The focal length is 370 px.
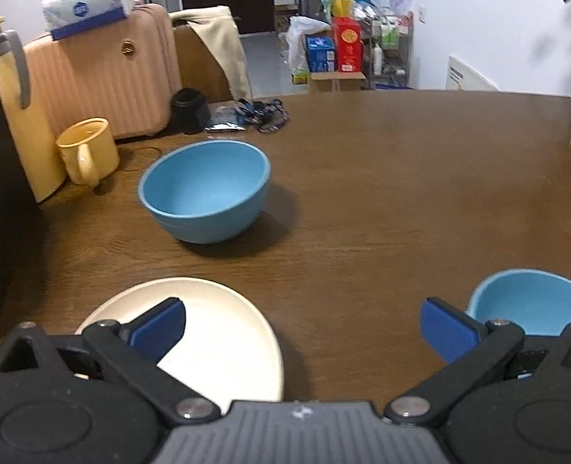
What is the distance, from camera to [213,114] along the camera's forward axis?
0.687 m

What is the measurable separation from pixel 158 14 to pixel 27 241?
44.2 cm

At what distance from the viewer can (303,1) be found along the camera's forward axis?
106.97 inches

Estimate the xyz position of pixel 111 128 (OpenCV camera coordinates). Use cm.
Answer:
(-33.1, -18.8, 61.9)

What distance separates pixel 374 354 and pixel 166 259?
0.255 meters

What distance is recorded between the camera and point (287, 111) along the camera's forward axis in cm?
68.6

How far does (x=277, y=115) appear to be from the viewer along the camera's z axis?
667 mm

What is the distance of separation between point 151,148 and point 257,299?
40.1cm

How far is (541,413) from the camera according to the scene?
0.048 m

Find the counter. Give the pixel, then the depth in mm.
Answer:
(405,188), 482 mm

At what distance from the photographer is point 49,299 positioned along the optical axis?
1.236 feet

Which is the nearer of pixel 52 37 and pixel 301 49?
pixel 52 37

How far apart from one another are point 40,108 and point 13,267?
266mm

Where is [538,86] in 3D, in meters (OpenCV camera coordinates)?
(0.815, -0.461, 0.913)

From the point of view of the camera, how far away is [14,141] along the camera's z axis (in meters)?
0.436

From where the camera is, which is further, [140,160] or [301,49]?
[301,49]

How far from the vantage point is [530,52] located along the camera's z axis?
2.980ft

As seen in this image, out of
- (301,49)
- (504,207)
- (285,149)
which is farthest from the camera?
(301,49)
